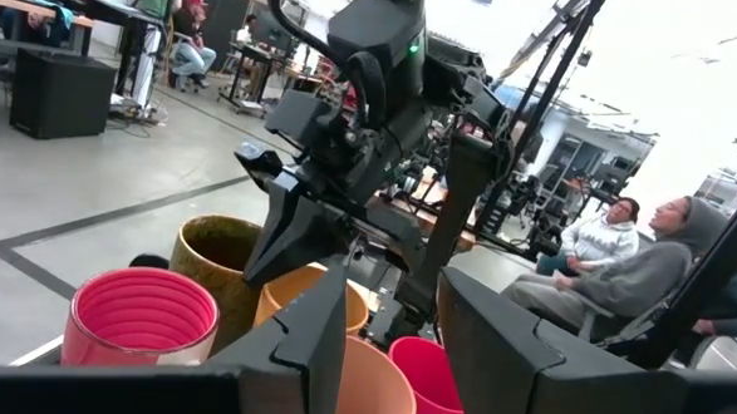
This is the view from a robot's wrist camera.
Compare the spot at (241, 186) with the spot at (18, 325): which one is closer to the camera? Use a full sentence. Depth-wise, of the spot at (241, 186) and the spot at (18, 325), the nearer is the spot at (18, 325).
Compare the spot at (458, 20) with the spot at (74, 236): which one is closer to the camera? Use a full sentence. Depth-wise, of the spot at (458, 20) and the spot at (74, 236), the nearer is the spot at (74, 236).
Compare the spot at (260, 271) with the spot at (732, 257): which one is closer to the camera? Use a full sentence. Depth-wise, of the spot at (260, 271) and the spot at (732, 257), the nearer is the spot at (260, 271).
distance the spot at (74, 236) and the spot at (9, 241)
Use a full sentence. The estimated distance from the spot at (9, 241) to the spot at (74, 236) is 0.26 meters.
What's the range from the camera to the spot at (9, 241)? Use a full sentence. The z-distance from the camera to the spot at (9, 241) is 1.82 meters.
